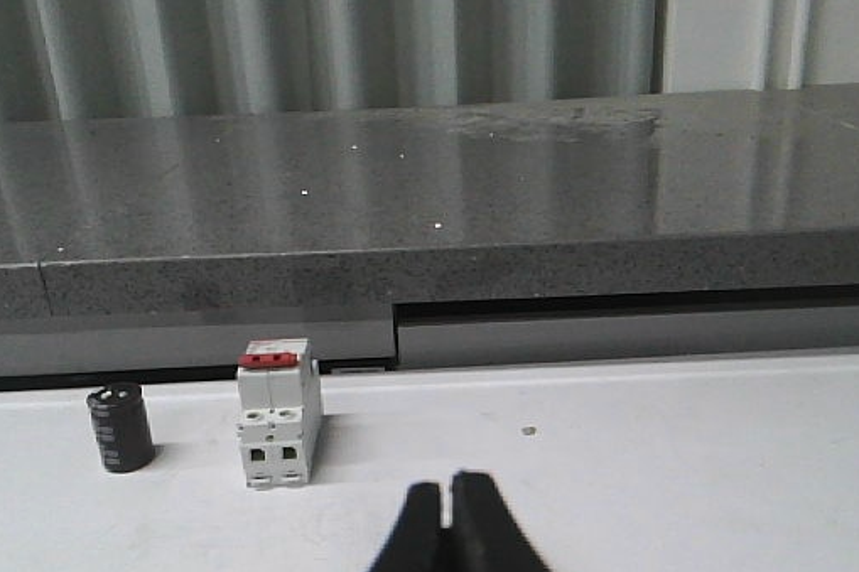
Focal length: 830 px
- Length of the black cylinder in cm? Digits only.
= 5.4
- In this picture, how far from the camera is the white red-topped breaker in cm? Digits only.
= 45.5
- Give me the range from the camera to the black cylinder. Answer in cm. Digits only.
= 47.9
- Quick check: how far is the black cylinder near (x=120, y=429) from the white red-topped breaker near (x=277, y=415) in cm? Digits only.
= 9.8
